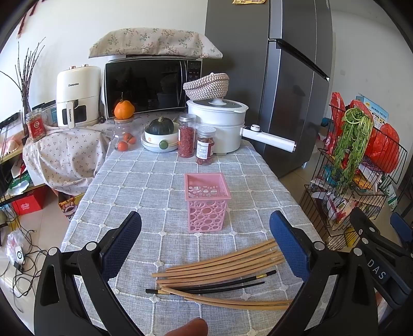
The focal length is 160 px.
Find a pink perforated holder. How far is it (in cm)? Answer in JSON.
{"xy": [206, 202], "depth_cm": 26.9}
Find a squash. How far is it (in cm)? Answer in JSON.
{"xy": [160, 132], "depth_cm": 56.1}
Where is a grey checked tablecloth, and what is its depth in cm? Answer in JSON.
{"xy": [155, 186], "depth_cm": 42.6}
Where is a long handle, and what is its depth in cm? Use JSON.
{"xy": [271, 139], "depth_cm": 53.0}
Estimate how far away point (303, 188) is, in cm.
99.1
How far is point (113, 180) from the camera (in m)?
0.420
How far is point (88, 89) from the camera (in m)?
0.500
